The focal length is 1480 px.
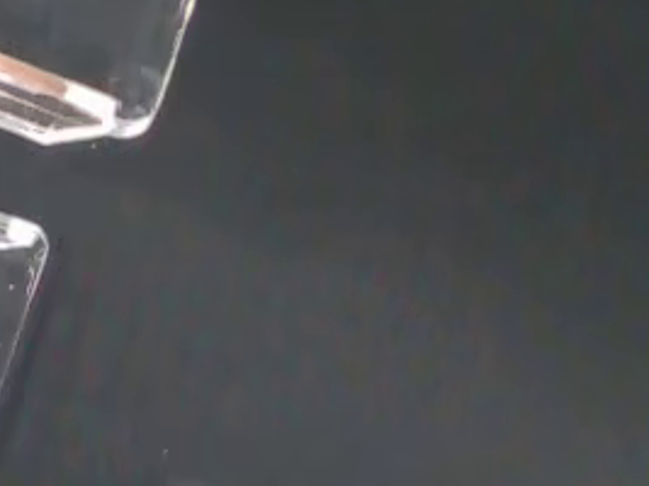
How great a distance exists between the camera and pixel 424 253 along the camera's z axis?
43.3 cm

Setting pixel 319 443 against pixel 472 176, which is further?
pixel 472 176

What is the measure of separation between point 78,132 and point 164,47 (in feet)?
0.055

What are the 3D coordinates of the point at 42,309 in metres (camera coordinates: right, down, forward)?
(-0.073, 0.017, 0.381)

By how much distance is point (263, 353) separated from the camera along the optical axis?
0.399 m

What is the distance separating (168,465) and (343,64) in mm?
144

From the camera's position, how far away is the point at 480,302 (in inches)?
17.01

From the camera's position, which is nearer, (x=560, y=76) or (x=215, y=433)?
(x=215, y=433)

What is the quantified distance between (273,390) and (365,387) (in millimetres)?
27

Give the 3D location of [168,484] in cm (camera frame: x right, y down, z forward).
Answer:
(-3.9, 6.1, 37.2)

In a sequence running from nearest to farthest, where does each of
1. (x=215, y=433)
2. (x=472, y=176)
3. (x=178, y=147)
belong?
1. (x=215, y=433)
2. (x=178, y=147)
3. (x=472, y=176)

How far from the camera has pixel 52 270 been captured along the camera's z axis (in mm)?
387

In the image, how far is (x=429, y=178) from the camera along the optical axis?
1.463 ft

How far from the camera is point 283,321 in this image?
40.5 cm

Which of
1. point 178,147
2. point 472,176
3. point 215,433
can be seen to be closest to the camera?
point 215,433

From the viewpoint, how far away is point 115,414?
37.6cm

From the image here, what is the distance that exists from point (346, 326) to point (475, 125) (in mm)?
87

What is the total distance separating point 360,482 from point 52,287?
0.096m

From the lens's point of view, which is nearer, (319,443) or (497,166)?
(319,443)

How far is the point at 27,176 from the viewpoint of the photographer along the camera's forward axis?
39.7 centimetres

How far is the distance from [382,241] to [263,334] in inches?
1.97

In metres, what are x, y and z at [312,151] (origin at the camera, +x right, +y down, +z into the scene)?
(-0.004, -0.027, 0.435)

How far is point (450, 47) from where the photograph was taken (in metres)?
0.473
